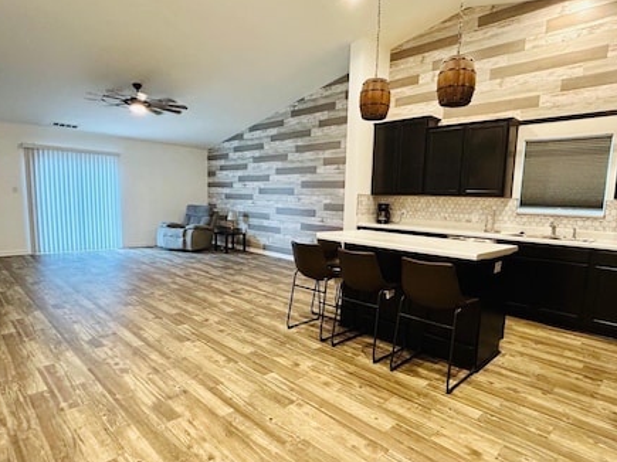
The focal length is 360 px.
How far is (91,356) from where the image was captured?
2.79m

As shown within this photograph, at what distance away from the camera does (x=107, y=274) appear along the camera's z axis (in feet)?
18.4

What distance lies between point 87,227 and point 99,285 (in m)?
3.62

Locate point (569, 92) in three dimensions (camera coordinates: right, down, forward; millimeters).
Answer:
(2841, -1490, 3877)

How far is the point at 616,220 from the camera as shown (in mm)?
3591

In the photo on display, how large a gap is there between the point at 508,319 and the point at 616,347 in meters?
0.94

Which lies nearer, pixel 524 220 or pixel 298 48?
pixel 524 220

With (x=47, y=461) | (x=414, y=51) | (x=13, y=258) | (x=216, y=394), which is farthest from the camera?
(x=13, y=258)

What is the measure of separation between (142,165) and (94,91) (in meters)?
2.78

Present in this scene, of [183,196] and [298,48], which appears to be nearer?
[298,48]

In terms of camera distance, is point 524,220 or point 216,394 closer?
point 216,394

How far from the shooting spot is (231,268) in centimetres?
631

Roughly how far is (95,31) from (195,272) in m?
3.40

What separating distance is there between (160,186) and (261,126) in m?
2.96

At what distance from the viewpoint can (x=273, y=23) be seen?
4.55m

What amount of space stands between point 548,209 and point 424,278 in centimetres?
263

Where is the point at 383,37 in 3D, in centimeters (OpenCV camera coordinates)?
(103, -259, 493)

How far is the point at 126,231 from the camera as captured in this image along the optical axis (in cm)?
838

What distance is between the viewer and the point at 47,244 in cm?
737

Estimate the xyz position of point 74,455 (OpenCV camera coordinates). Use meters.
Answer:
(-1.11, 1.07, 1.73)

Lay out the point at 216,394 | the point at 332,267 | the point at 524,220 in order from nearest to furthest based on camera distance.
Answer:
the point at 216,394
the point at 332,267
the point at 524,220

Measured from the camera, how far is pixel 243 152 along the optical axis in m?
8.29

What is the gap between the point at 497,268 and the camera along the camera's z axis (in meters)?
2.66
